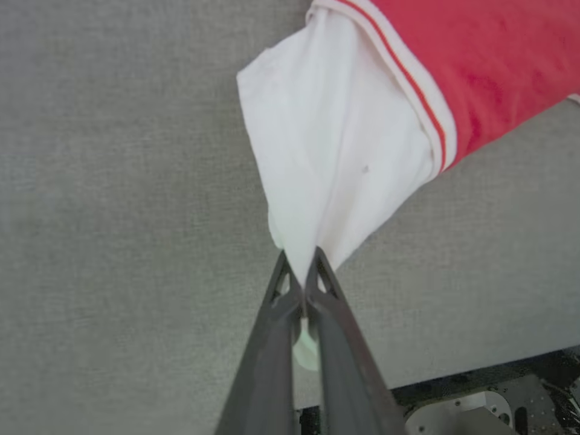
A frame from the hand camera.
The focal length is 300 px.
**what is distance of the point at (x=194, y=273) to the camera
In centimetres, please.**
16.6 centimetres.

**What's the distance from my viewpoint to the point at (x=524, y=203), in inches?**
6.5 inches.

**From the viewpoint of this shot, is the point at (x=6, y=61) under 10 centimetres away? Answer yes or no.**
No.

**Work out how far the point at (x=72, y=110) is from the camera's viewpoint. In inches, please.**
6.0 inches.

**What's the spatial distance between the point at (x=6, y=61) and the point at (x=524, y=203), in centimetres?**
29.9 centimetres.

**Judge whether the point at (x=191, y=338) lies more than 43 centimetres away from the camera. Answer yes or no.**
No.

